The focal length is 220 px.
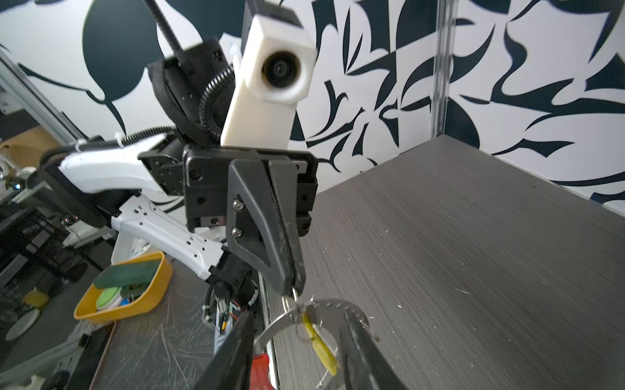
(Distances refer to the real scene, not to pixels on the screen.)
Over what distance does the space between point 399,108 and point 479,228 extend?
1.426ft

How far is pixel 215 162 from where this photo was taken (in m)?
0.139

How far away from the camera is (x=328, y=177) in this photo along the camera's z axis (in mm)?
812

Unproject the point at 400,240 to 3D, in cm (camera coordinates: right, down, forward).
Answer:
(24.3, 9.7, 51.8)

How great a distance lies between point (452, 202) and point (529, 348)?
0.989ft

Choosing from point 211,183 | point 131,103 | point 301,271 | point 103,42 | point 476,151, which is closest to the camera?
point 301,271

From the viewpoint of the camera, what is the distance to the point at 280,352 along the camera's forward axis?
1.410ft

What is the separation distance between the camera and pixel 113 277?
2.132 feet

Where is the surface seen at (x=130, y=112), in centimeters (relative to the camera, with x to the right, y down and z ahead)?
(-42.0, -20.0, 54.9)

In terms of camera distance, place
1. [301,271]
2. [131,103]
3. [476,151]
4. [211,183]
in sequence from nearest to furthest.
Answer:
[301,271] < [211,183] < [131,103] < [476,151]

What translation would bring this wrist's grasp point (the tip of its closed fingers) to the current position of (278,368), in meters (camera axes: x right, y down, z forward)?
(-0.035, 0.251, 0.318)

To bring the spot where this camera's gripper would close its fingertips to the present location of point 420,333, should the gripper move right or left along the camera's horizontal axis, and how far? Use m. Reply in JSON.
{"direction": "right", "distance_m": 0.215}

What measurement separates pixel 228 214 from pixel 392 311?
0.400 metres

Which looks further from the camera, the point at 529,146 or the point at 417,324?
the point at 529,146

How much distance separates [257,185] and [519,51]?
711 mm

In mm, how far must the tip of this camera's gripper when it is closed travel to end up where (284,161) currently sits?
94

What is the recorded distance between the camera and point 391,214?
583 millimetres

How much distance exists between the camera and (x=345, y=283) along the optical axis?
0.488 m

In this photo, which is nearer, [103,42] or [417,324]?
[417,324]

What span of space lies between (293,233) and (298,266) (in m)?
0.017

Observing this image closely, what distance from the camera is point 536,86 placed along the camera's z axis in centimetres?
49.2

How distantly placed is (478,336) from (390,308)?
134 millimetres

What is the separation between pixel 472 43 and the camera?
586 millimetres

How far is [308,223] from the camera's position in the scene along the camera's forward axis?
0.197 m

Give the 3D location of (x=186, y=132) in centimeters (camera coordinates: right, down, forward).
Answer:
(-11.2, -6.1, 21.9)

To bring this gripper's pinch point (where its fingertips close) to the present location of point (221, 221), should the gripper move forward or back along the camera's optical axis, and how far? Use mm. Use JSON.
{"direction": "forward", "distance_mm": 80}

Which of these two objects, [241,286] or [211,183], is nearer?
[211,183]
